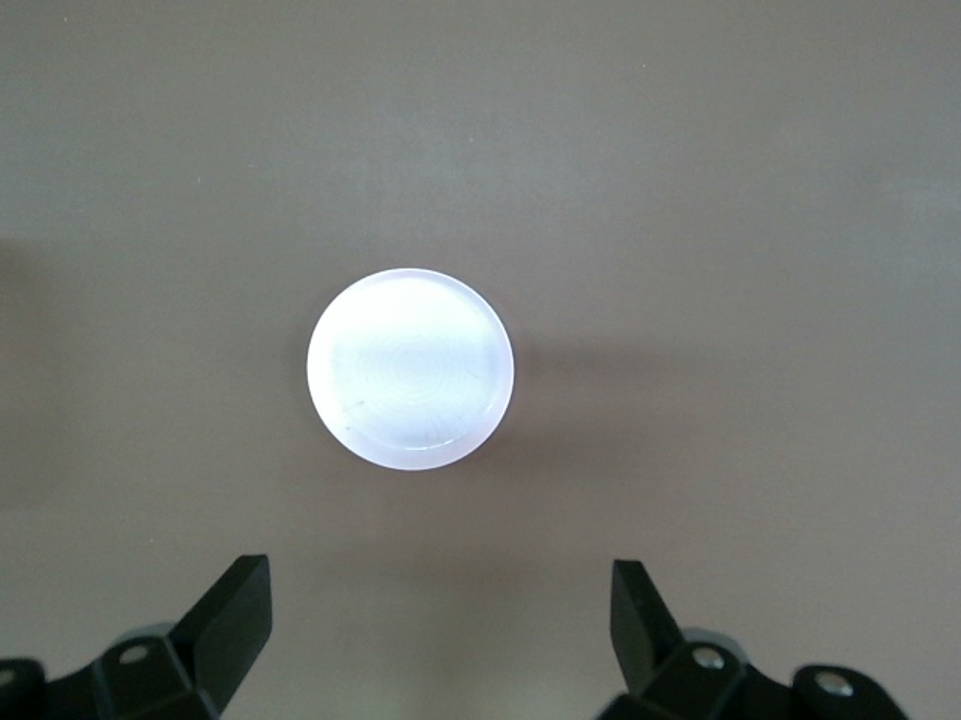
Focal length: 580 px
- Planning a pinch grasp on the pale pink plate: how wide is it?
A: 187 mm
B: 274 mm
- A
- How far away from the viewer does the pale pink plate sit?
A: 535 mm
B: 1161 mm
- A
